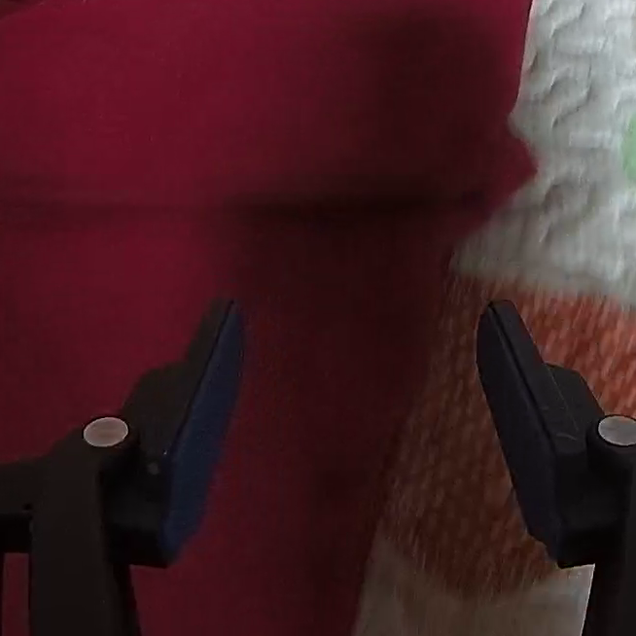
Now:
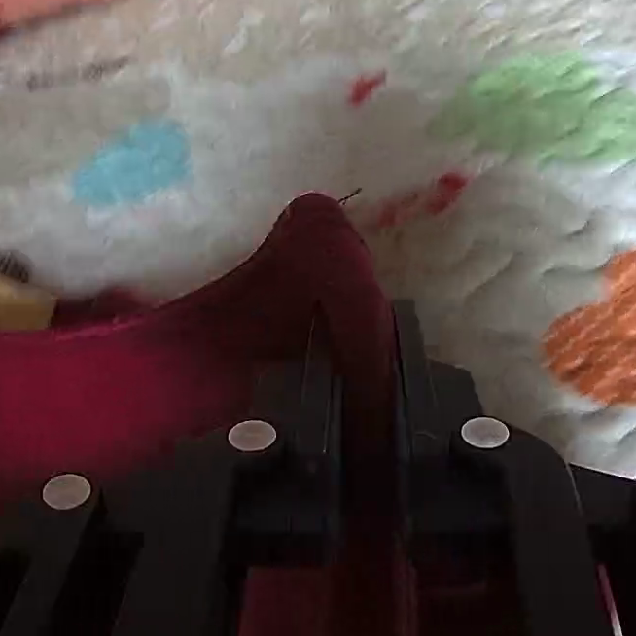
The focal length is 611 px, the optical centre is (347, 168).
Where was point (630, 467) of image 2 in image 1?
out of view
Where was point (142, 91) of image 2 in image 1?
out of view
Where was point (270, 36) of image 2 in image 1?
out of view
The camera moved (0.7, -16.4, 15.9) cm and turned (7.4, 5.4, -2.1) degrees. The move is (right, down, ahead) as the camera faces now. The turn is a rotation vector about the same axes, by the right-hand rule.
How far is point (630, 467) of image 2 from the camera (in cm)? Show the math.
Match in image 1: out of view, so can't triangulate
Estimated depth ≈ 13.6 cm
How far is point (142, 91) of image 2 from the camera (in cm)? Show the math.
Match in image 1: out of view, so can't triangulate
Estimated depth ≈ 28.1 cm
